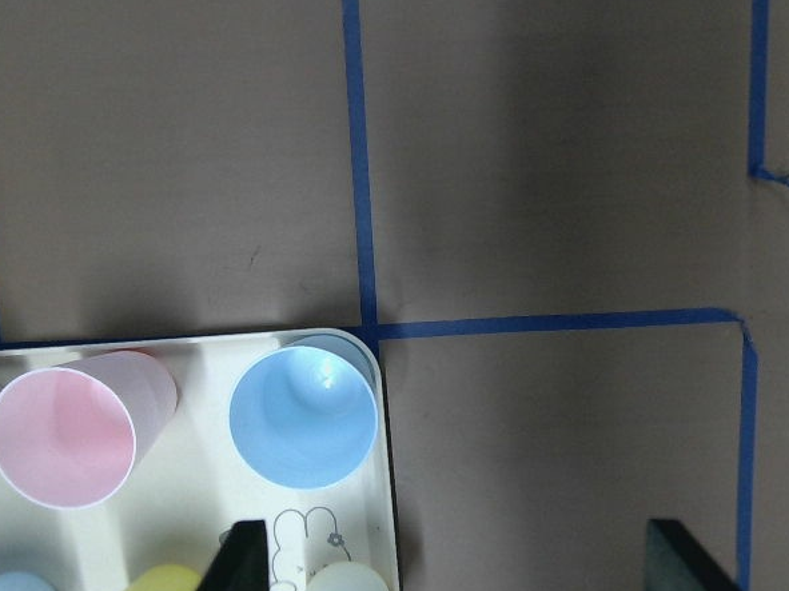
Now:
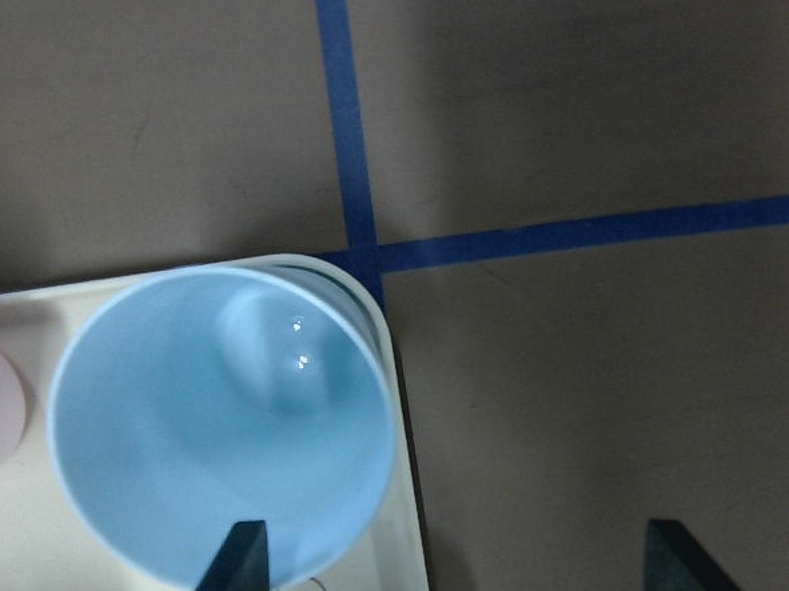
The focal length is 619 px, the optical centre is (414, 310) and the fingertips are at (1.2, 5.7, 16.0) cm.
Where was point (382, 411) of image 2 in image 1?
[372, 416]
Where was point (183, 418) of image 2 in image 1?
[270, 411]
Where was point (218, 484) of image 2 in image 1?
[287, 444]
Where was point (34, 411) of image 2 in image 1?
[179, 401]
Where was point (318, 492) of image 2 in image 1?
[337, 453]
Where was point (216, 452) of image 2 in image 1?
[285, 429]
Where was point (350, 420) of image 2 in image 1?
[353, 419]
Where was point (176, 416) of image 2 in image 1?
[268, 410]
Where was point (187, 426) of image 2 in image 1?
[272, 415]
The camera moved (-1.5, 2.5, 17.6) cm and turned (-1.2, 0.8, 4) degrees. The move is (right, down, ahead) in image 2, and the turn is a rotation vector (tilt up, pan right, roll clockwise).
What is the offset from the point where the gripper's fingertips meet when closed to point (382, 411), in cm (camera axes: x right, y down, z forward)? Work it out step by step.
Same point in image 1: (372, 416)
Lens distortion: small, but there's too little parallax to triangulate reliably
Estimated depth ~ 19.1 cm
Right of the camera = (x - centre x) * depth / focal length = (382 - 414) * 19.1 / 619 = -1.0 cm
Down from the camera = (y - centre y) * depth / focal length = (411 - 310) * 19.1 / 619 = 3.1 cm
Offset = (right, down, depth) - fingertips = (-1.0, 3.1, 19.1) - (1.2, 5.7, 16.0) = (-2.2, -2.6, 3.1) cm
Would closing now pinch that exact spot? no
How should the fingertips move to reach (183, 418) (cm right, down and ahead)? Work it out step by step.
Same point in image 1: (270, 411)
Lens distortion: small
With the camera's turn undone = (270, 411) rotated by (1.2, -0.8, -4) degrees = (268, 408)
Disparity in x = 268 - 183 = 85 px
Pixels from centre = 268 - 414 = -146 px
Depth = (focal length * move right - pixels from centre * move ahead) / disparity = (619 * (-1.5) - (-146) * 17.6) / 85 = (-928.5 - (-2569.6)) / 85 = 1641.1 / 85 = 19.3 cm
Right of the camera = (x - centre x) * depth / focal length = (183 - 414) * 19.3 / 619 = -7.2 cm
Down from the camera = (y - centre y) * depth / focal length = (418 - 310) * 19.3 / 619 = 3.4 cm
Offset = (right, down, depth) - fingertips = (-7.2, 3.4, 19.3) - (1.2, 5.7, 16.0) = (-8.4, -2.3, 3.3) cm
Would closing now pinch that exact spot? no
